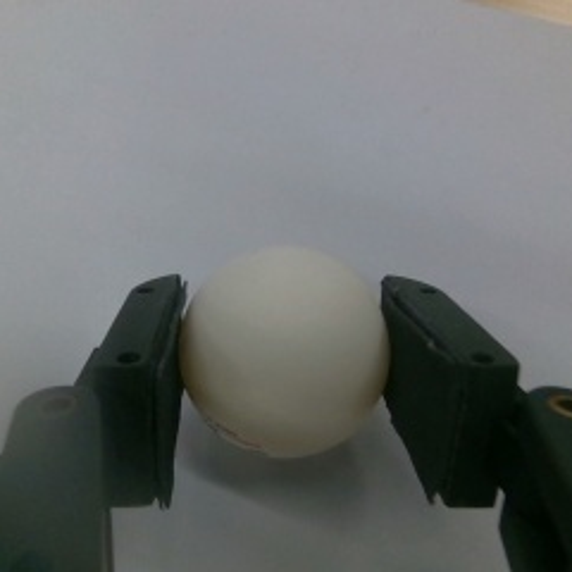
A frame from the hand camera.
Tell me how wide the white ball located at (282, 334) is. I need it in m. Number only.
0.033
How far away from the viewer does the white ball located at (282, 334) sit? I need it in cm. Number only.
7.5
